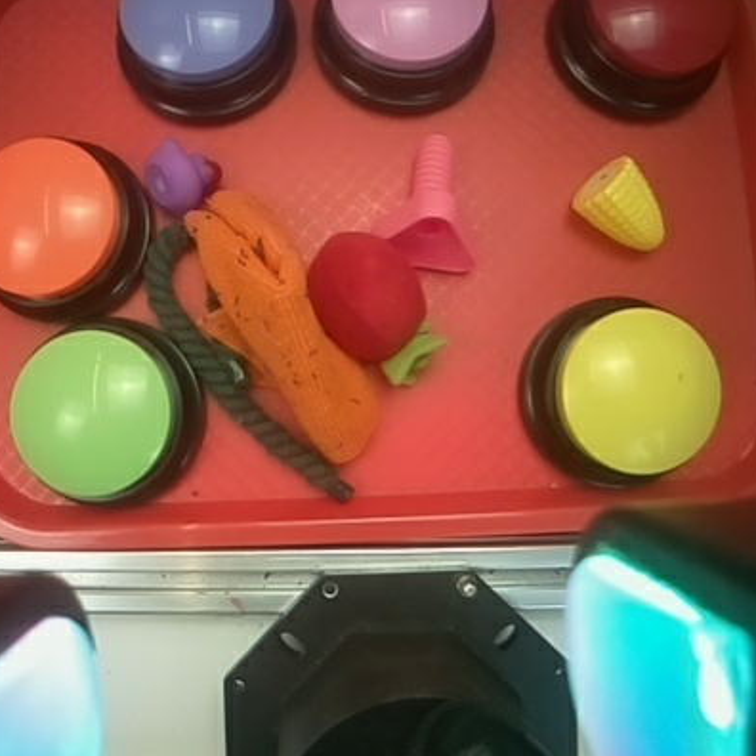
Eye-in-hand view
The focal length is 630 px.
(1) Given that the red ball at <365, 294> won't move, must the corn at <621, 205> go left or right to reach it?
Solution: Left
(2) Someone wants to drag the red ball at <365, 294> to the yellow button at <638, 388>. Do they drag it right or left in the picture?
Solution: Right
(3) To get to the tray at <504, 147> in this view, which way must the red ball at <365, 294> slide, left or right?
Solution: Right
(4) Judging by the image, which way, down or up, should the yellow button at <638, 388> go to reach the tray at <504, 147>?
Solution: Up
